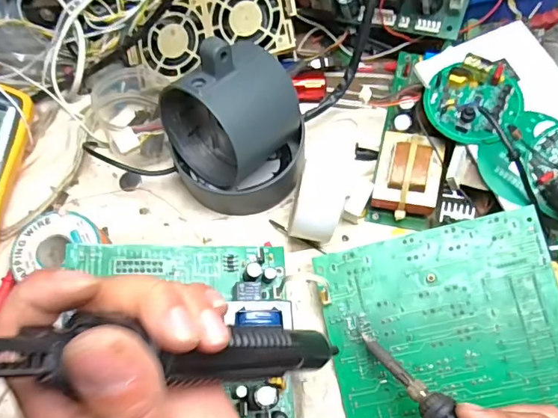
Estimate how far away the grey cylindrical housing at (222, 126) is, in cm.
36.4
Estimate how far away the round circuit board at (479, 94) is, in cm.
36.2
